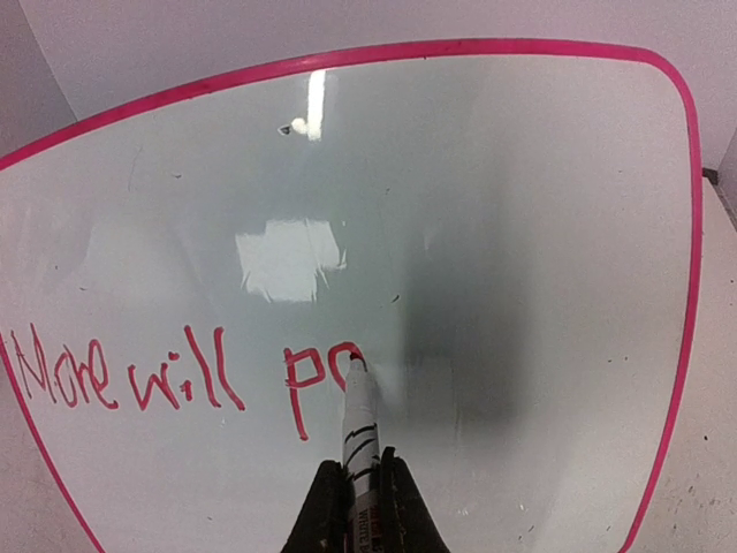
how far is point <676, 179> from point <644, 157> in real life 19mm
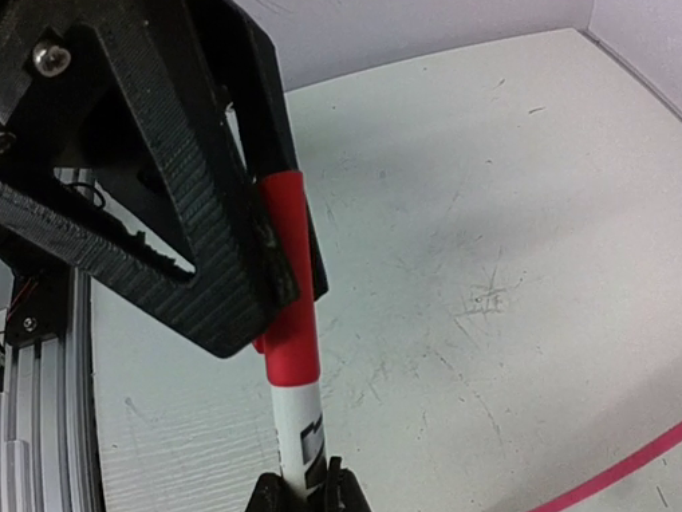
how far is point <137, 24> from point <484, 39> in real life 636mm
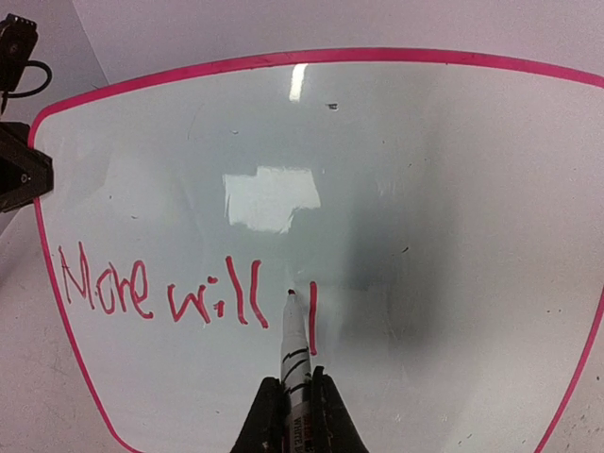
how far is point <340, 151> from point <442, 194> in real life 47mm
